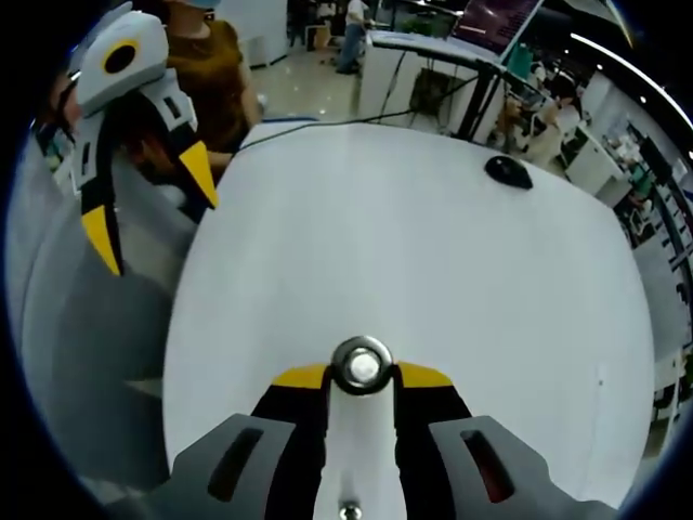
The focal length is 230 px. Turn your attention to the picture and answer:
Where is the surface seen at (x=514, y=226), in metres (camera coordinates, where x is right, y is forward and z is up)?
(0.235, 0.275, 0.056)

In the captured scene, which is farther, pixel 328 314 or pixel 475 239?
pixel 475 239

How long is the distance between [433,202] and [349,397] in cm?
24.4

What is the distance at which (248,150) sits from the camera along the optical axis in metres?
0.309

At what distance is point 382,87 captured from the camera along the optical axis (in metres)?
1.626

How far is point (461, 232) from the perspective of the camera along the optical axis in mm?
257

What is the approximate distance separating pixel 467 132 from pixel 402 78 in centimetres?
142.6

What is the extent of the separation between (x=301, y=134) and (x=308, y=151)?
2.14 inches

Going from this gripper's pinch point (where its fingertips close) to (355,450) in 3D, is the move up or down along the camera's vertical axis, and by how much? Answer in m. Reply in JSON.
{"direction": "down", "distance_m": 0.091}

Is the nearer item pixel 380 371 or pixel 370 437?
pixel 380 371

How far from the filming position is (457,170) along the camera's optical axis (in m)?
0.318

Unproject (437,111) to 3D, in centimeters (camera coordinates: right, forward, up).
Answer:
(82.0, 178.0, 151.4)

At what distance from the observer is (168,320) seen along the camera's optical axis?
0.190 meters

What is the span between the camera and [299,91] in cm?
224.8

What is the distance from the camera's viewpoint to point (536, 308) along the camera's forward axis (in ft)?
0.708

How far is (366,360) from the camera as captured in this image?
0.127 m

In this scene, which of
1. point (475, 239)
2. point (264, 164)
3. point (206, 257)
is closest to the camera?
point (206, 257)

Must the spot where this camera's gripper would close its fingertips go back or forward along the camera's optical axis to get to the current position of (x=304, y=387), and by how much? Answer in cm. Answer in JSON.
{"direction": "back", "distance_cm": 4.5}

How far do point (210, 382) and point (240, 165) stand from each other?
0.951ft

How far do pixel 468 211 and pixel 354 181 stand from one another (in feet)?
0.514

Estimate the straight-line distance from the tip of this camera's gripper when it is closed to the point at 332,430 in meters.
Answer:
0.081

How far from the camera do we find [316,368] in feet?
0.325

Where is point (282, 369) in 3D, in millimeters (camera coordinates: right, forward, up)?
(-61, 174, -89)

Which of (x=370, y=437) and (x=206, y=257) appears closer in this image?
(x=370, y=437)

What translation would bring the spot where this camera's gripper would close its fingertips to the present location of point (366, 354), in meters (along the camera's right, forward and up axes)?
(0.003, 0.002, 0.009)

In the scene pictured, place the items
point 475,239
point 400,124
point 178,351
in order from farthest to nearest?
point 400,124 > point 475,239 > point 178,351

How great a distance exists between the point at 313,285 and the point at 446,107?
226.2 cm
